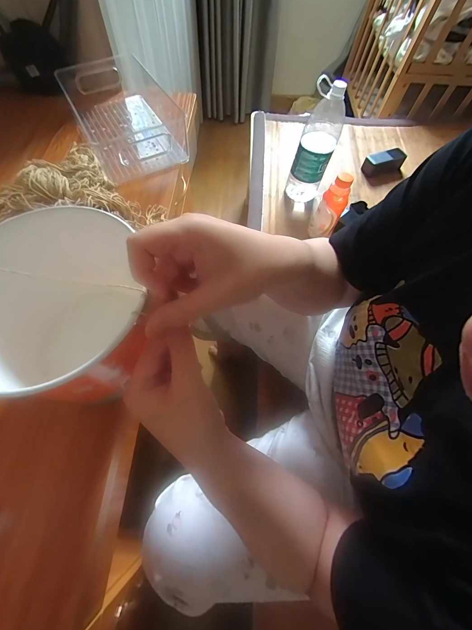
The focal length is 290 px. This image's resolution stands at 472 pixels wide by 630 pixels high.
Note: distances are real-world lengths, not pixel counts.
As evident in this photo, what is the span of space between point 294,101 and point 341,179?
142.9 cm

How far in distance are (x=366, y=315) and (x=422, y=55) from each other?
1221 mm

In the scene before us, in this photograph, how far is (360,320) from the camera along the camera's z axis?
34.6cm

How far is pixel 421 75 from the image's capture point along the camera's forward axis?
104.0 cm

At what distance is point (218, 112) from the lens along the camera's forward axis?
1.723 m

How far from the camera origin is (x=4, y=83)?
0.559m

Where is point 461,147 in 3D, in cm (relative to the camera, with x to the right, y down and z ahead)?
(18.4, -14.1, 24.4)

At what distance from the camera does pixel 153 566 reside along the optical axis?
0.393 meters

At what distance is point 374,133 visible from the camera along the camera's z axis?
40.79 inches

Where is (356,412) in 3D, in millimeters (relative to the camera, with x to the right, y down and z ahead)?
(133, 106, 348)

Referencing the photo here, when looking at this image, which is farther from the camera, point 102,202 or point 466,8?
point 466,8

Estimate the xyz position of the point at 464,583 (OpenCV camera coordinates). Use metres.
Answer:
(0.136, 0.159, 0.198)

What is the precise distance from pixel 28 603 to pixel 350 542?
29.5 cm

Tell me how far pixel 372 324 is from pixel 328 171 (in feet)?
2.892

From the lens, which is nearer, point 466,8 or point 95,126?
point 95,126

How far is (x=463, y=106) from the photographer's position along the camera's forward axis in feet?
3.630

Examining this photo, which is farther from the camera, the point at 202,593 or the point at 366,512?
the point at 202,593

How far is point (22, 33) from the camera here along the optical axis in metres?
0.478

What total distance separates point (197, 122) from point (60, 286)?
1796 mm

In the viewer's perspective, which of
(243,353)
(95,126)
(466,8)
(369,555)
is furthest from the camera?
(466,8)

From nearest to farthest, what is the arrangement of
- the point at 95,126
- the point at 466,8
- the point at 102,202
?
the point at 102,202 → the point at 95,126 → the point at 466,8

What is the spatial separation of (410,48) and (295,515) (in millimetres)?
1407

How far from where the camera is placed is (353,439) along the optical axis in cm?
33.3
